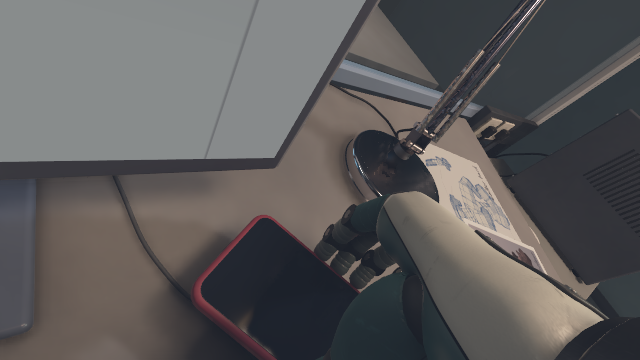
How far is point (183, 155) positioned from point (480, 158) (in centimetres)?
65.6

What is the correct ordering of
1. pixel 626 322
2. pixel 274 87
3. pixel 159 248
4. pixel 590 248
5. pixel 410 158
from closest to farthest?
pixel 626 322
pixel 274 87
pixel 159 248
pixel 410 158
pixel 590 248

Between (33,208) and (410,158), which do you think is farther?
(410,158)

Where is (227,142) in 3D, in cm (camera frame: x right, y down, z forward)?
(-4.9, -2.0, 14.8)

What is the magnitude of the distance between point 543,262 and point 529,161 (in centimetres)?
273.1

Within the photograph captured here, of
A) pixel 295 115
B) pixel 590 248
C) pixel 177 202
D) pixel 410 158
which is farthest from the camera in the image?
pixel 590 248

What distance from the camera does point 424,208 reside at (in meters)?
0.116

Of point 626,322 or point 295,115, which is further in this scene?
point 295,115

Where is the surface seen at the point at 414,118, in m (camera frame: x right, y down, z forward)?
(0.193, -0.125, 0.566)

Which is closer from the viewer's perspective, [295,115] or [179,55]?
[179,55]

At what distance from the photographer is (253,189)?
262mm

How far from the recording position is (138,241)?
0.620ft

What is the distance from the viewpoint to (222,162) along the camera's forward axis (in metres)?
0.161

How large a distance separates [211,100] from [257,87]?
21 mm

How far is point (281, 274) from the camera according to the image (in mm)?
178

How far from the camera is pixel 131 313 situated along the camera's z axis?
16.6 centimetres

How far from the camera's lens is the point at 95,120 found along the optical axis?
10.7 cm

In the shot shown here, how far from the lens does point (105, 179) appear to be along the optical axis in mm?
201

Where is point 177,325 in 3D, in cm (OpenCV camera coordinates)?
(-8.9, 9.1, 17.4)

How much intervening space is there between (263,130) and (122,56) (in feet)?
0.233

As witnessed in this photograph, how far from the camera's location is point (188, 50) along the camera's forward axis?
0.100 meters

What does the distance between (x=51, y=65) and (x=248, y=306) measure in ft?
0.445

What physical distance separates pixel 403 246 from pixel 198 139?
0.108 metres
